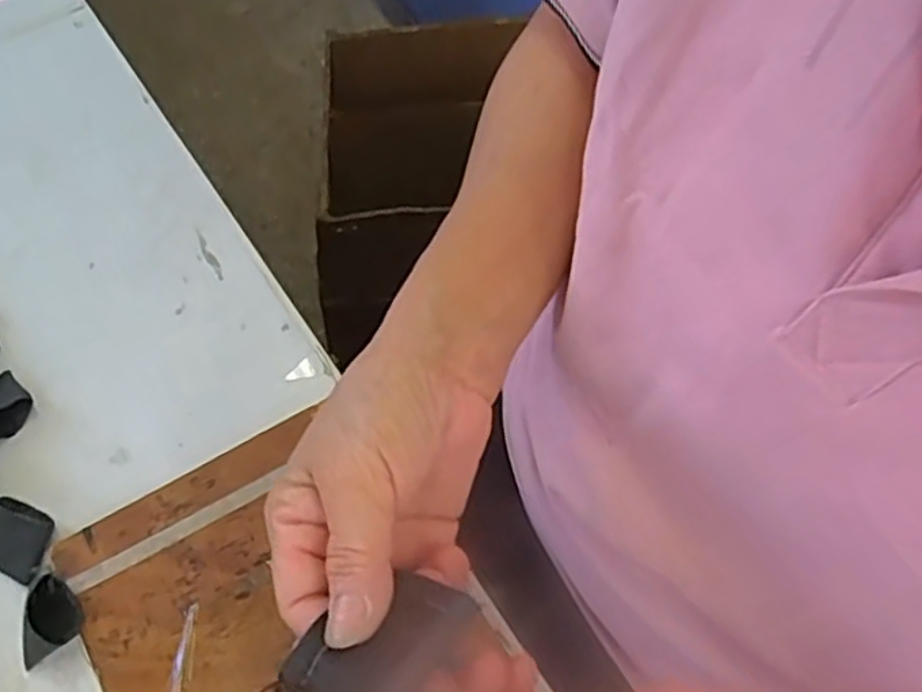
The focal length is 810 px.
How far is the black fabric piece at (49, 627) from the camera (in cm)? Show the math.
Edge pixels: (47, 572), (46, 658)
Physical size ≈ 4.3 cm
Size in pixels = √((47 − 46)² + (658 − 572)²) = 86 px
Distance = focal length × physical size / size in pixels = 810 × 4.3 / 86 = 40.5 cm
